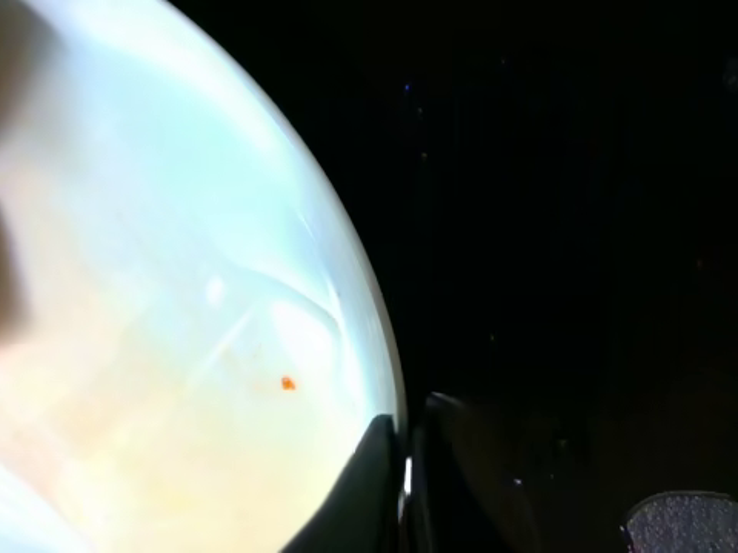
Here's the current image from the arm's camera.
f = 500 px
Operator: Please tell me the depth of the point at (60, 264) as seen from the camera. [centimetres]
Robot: Approx. 12.4 centimetres.
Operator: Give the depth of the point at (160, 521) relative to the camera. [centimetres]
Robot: Approx. 13.9 centimetres.
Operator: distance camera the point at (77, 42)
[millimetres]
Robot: Approx. 106 millimetres.
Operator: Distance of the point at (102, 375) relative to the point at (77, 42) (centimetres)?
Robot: Approx. 7.8 centimetres.
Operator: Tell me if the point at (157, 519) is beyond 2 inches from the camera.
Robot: Yes.
